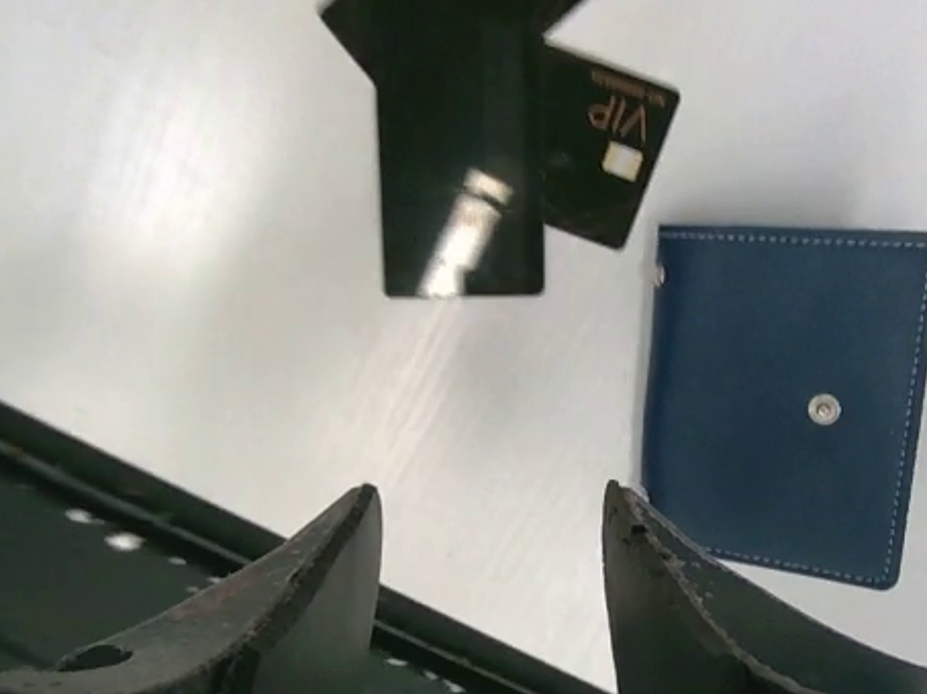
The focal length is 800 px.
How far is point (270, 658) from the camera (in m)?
0.079
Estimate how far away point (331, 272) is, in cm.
26.7
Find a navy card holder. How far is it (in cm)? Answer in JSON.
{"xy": [791, 333], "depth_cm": 23.3}
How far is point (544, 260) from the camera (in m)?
0.262
